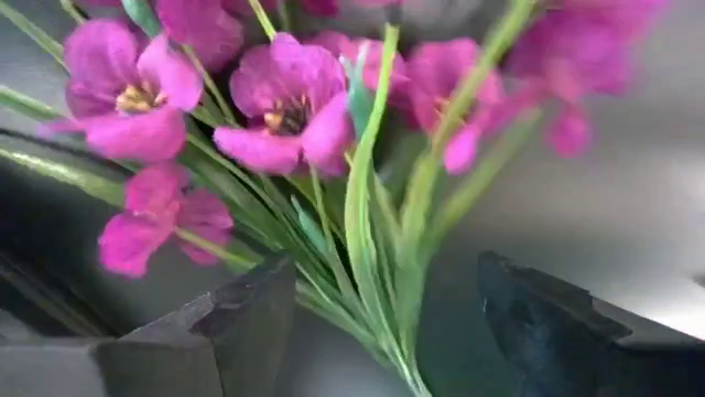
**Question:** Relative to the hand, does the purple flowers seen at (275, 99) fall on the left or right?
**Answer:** Going by the photo, left.

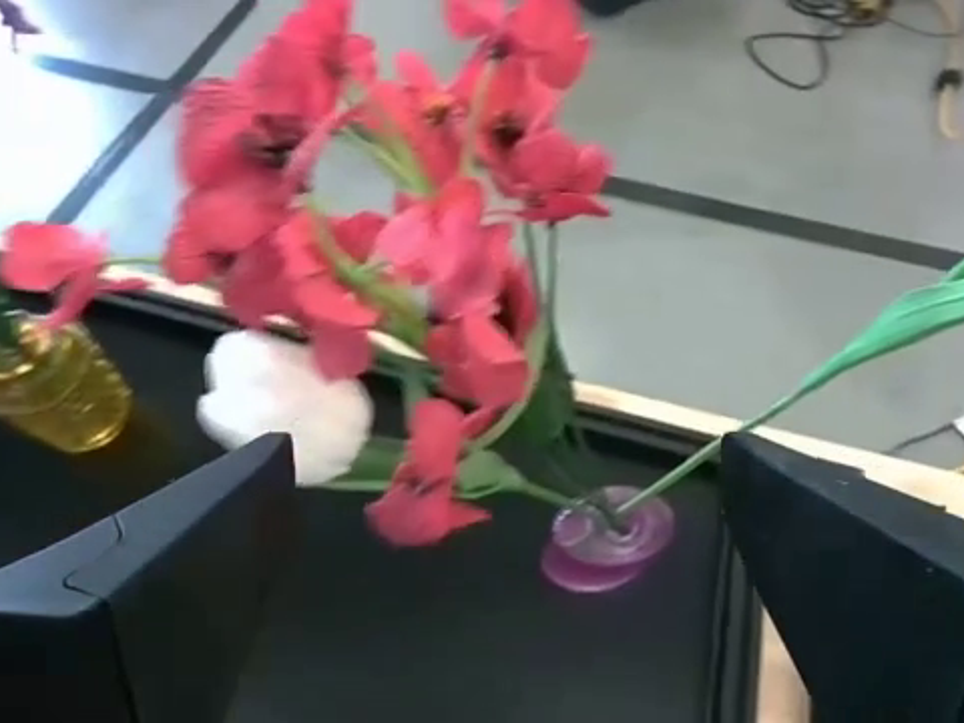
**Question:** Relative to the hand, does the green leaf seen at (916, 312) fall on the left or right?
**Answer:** Going by the photo, right.

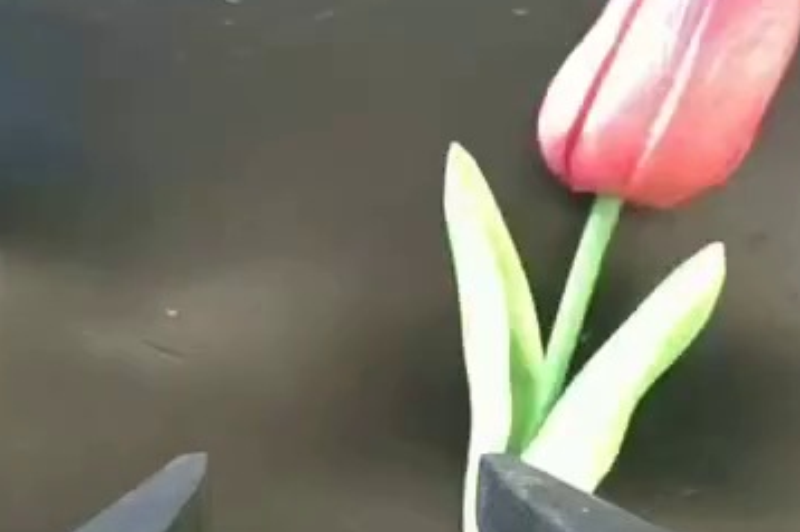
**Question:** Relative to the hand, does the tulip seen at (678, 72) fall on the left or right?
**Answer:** Going by the photo, right.

